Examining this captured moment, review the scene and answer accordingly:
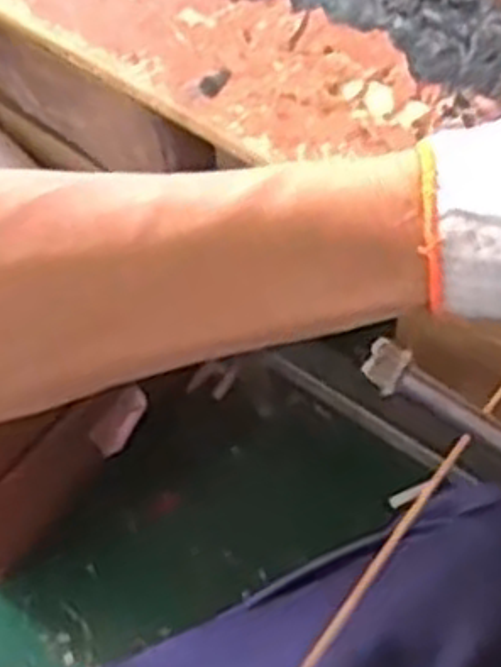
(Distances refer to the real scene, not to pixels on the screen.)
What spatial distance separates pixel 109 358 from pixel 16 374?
25mm

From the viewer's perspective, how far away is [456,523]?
1.755 feet

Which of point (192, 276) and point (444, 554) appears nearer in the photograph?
point (192, 276)

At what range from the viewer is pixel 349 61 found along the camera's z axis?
19.18 inches

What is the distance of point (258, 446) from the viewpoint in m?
1.217

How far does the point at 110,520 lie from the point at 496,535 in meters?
0.717

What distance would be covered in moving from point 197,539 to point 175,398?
16.1 centimetres

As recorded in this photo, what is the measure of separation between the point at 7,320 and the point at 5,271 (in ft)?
0.044

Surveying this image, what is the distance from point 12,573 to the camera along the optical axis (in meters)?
1.167

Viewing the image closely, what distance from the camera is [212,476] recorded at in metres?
1.202

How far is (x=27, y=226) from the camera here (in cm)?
30.0

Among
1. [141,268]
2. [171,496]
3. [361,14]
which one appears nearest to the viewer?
[141,268]

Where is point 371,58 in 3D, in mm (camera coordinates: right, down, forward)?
(54, -124, 487)

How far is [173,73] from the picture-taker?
1.614 feet

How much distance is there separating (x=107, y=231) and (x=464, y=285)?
9.7 cm

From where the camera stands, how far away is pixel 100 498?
1196mm

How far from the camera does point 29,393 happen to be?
31.9cm

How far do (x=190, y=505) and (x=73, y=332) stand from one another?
894 millimetres

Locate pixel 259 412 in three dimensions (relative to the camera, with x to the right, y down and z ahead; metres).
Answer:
(0.011, 0.086, 1.234)

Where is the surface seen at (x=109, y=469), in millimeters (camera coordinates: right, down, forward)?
(-149, 143, 1204)

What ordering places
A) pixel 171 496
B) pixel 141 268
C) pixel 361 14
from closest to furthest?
pixel 141 268, pixel 361 14, pixel 171 496
